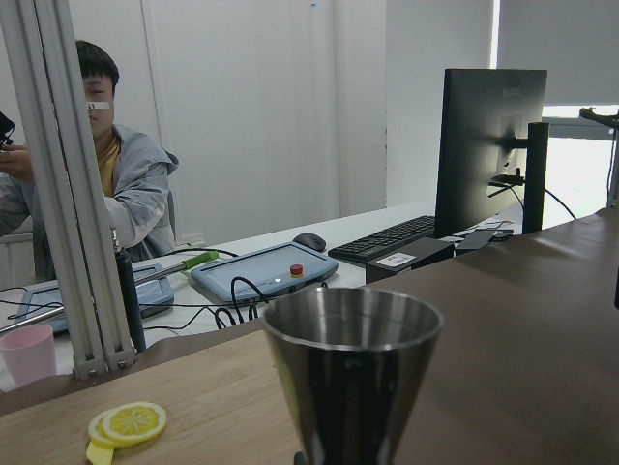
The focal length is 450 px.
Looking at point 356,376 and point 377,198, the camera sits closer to point 356,376.
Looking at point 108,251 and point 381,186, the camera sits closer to point 108,251.
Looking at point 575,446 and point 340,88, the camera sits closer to point 575,446.
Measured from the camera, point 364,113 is 2.39 m away.
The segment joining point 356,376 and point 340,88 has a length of 2.51 m.
